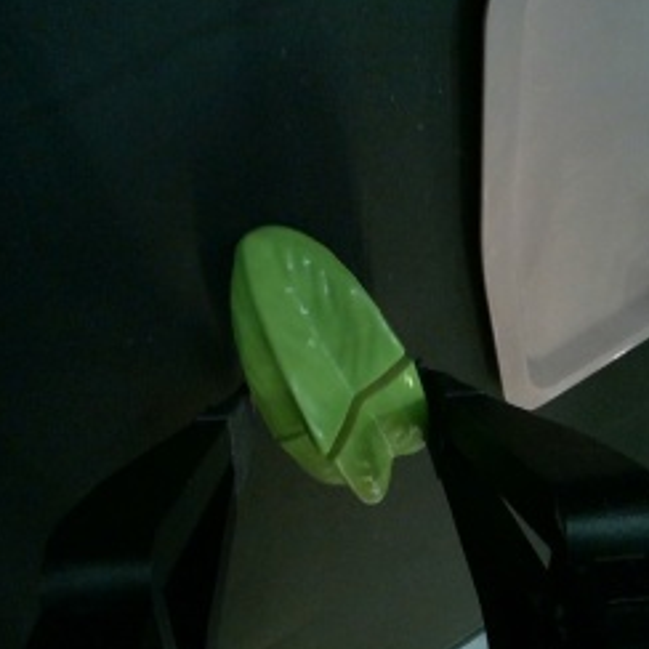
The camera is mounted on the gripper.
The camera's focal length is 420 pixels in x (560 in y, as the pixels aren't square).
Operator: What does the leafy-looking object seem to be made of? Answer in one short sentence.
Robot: It seems to be made of shiny plastic.
Operator: Which one is closer to the lens, the spot at pixel x=589, y=352 or the spot at pixel x=176, y=17, in this image?
Robot: I'd say the spot at pixel x=176, y=17.
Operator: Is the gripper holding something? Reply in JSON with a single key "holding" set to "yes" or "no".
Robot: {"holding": "yes"}
Operator: Checking: how far is the pink tray at x=583, y=174 from my camera right now?
Robot: Estimated at 0.149 m.
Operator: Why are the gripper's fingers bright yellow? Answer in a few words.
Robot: They aren't yellow; they're black.
